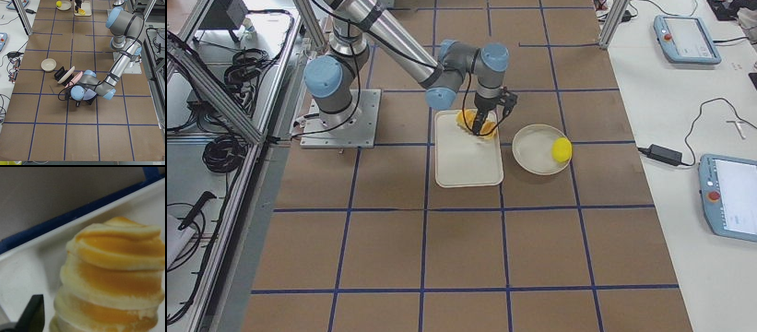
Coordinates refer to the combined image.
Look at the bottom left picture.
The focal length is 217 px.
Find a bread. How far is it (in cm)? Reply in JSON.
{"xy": [113, 266], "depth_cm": 11.6}
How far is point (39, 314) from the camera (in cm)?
13.4
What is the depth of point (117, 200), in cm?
14.9
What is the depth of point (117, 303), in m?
0.116
